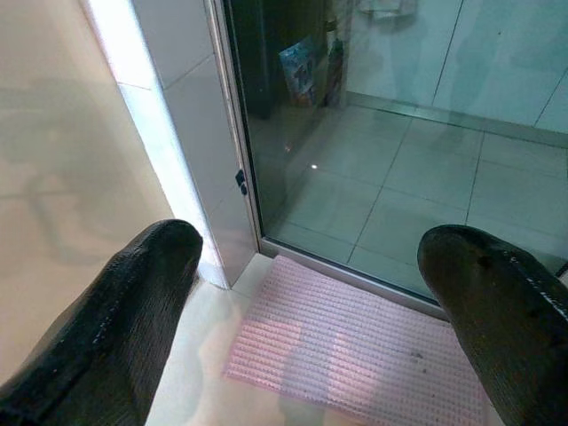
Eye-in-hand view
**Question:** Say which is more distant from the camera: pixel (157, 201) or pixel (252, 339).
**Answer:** pixel (252, 339)

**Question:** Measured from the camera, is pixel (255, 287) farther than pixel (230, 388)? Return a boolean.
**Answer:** true

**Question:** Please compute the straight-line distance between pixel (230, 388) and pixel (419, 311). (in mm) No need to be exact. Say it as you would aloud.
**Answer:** four hundred fifty-eight millimetres

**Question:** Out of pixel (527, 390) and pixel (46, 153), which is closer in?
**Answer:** pixel (527, 390)

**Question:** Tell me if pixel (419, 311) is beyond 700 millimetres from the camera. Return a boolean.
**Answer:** true

